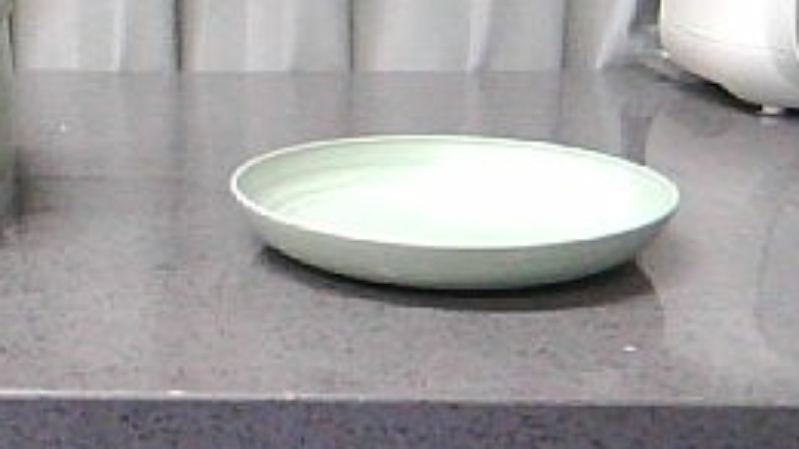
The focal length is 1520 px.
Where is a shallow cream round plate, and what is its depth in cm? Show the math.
Location: (394, 210)
Opposite edges: (247, 212), (671, 212)
Size in pixels = 671 - 247 = 424 px
Physical size ≈ 18.4 cm
Depth = focal length × physical size / size in pixels = 1520 × 18.4 / 424 = 66.0 cm
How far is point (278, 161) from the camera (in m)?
0.746
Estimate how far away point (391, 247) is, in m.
0.606
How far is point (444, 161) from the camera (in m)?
0.769
